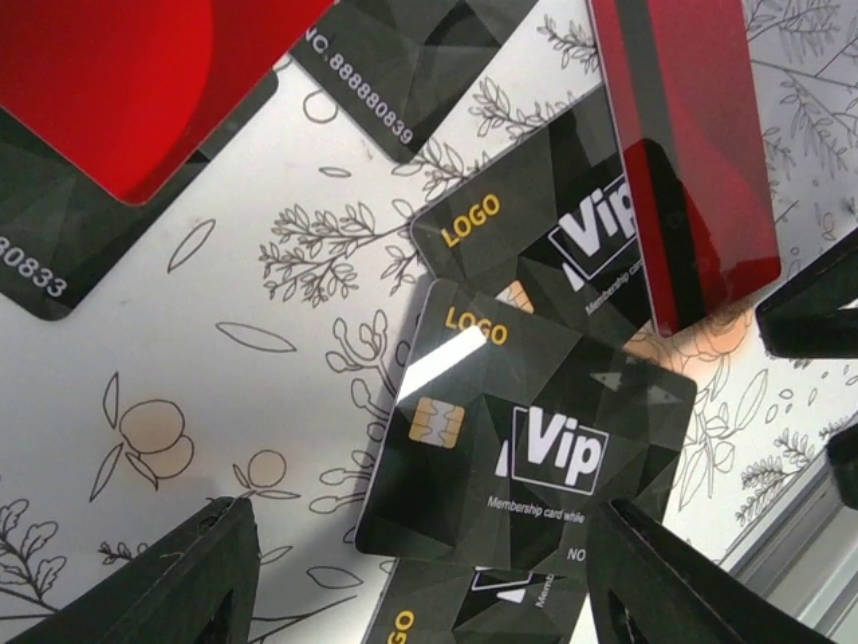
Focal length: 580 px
How much left-right adjustment before the fingers are lined up with the red credit card @ (673, 40)? Roughly is fine. 6 centimeters right
Quick one: depth of the red credit card @ (673, 40)? Roughly is fine. 14 centimeters
In the tool frame, what's the up-or-down component of the offset to the red credit card @ (673, 40) from the tool axis? Roughly is fine. 7 centimeters up
